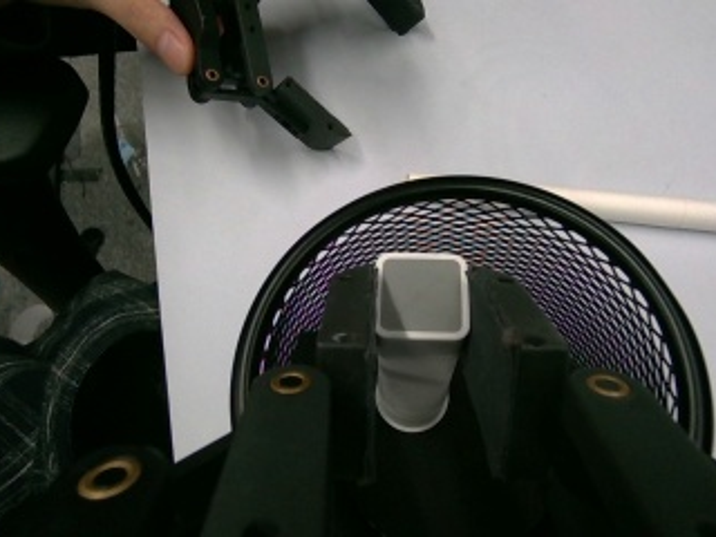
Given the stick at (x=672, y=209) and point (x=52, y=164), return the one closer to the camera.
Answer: That would be the stick at (x=672, y=209).
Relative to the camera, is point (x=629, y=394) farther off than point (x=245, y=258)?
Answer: No
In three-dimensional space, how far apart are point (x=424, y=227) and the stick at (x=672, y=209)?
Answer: It's about 14.8 centimeters.
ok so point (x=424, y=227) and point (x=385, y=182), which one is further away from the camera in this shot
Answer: Point (x=385, y=182), it's more distant.
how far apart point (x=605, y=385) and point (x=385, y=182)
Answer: Straight line: 18.2 centimeters.
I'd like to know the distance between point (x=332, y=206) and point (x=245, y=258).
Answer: 4.8 centimeters or so.
